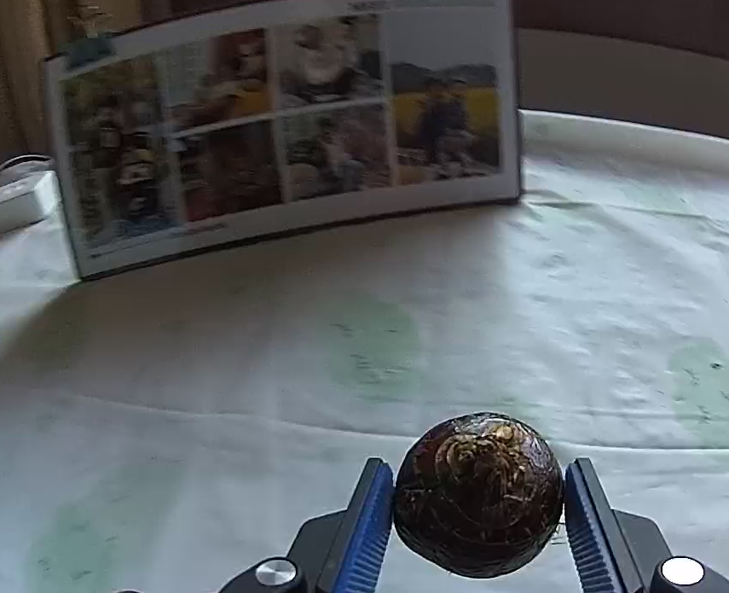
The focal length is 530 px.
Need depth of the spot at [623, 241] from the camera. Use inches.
11 inches.

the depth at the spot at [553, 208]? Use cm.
32 centimetres.

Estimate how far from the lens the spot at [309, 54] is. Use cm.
28 centimetres.

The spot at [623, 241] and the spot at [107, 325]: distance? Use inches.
12 inches.

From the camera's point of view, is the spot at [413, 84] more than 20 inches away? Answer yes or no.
No.

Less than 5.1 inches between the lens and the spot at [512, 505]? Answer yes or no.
Yes.

